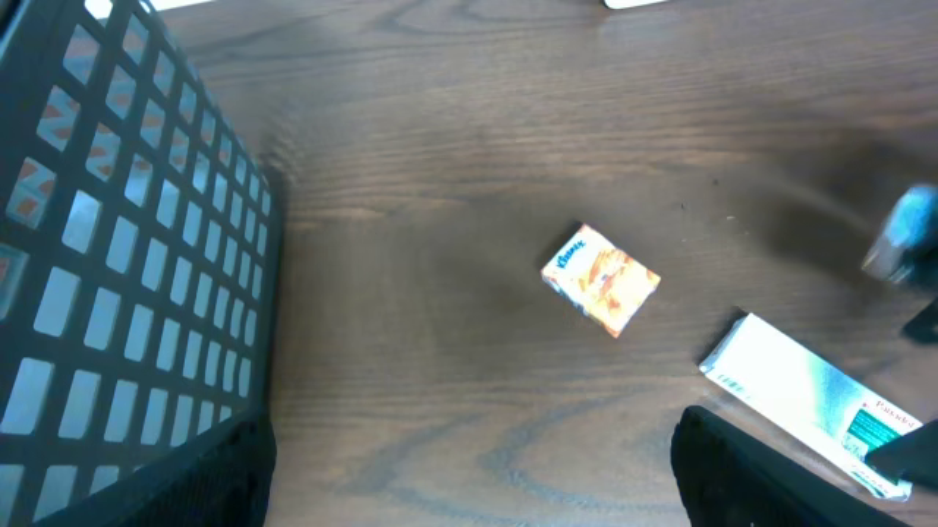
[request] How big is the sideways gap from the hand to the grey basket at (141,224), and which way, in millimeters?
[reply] left: 166
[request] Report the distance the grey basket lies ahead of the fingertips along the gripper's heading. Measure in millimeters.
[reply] 151
